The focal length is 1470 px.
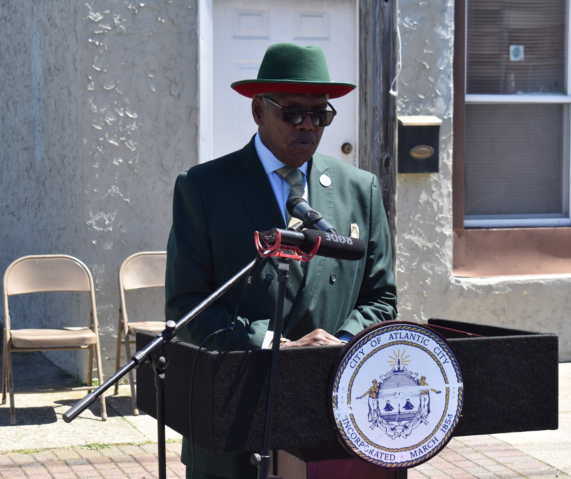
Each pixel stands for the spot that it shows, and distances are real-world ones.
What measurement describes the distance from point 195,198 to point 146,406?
83cm

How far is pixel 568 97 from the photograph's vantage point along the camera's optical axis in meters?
12.9

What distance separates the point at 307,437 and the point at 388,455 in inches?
8.0

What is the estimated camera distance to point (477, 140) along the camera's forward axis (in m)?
12.6

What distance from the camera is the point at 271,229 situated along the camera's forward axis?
352 cm

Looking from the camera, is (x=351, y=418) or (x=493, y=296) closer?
(x=351, y=418)

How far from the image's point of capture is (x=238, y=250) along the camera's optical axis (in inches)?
186

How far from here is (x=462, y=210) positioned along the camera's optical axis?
12208 millimetres

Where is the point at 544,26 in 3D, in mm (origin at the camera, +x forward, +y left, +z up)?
(12736, -2244, 1844)

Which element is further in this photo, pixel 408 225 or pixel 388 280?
pixel 408 225

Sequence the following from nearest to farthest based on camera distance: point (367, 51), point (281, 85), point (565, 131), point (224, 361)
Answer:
1. point (224, 361)
2. point (281, 85)
3. point (367, 51)
4. point (565, 131)

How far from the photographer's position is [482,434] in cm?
384

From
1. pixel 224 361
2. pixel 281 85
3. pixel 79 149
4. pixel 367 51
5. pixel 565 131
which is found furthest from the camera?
pixel 565 131

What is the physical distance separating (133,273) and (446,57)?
3.16 meters

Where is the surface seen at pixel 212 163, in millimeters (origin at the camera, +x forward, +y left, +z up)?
(5108, 253, 265)

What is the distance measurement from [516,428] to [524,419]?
0.03m

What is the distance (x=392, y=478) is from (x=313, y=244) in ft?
2.70

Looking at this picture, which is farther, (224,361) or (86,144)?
(86,144)

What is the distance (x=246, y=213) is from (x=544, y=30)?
27.6ft

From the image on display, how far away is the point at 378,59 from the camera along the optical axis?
910 cm

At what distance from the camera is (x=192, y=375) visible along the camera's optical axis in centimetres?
367

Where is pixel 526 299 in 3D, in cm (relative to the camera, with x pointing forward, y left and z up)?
(1235, -203, -50)

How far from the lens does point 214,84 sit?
1122 centimetres
